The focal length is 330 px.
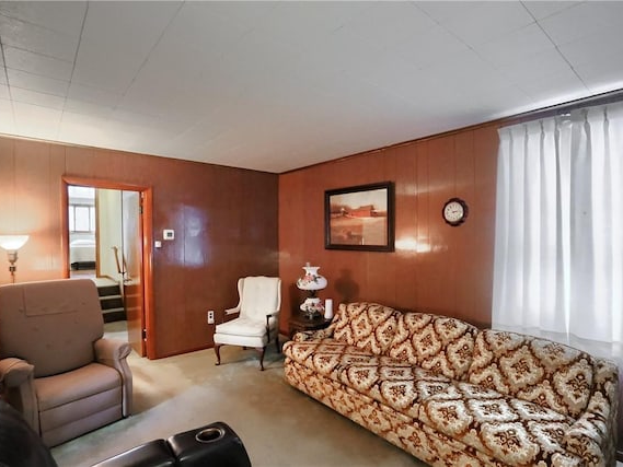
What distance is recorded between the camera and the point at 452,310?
10.1 ft

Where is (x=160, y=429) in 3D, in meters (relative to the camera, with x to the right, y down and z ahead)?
(-1.16, 1.51, 2.63)

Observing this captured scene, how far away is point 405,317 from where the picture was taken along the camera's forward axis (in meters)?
3.06

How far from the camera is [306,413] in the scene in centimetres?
282

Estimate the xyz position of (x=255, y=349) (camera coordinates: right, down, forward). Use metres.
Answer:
(-0.63, 1.33, 3.86)

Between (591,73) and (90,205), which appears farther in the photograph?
(90,205)

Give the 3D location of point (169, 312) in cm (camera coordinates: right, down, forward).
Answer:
(-176, 98, 423)

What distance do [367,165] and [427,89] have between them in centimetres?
170

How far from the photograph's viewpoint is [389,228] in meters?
3.63

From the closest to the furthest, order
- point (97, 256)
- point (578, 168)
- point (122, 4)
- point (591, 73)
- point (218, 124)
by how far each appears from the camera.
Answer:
point (122, 4)
point (591, 73)
point (578, 168)
point (218, 124)
point (97, 256)

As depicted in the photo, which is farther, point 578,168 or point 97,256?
point 97,256

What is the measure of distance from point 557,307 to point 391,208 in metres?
1.75

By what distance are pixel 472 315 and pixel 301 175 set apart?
292cm

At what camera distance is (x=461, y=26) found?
5.04 ft

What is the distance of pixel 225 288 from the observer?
4.67m

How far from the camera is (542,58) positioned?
1.79 metres

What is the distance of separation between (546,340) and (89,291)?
3766mm

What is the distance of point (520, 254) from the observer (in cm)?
257

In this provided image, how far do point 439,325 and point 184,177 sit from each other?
346 centimetres

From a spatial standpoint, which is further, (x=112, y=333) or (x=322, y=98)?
(x=112, y=333)

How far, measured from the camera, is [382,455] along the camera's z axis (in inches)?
89.3

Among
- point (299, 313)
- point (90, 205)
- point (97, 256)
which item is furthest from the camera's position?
point (90, 205)

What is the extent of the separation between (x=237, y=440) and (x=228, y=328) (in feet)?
8.01
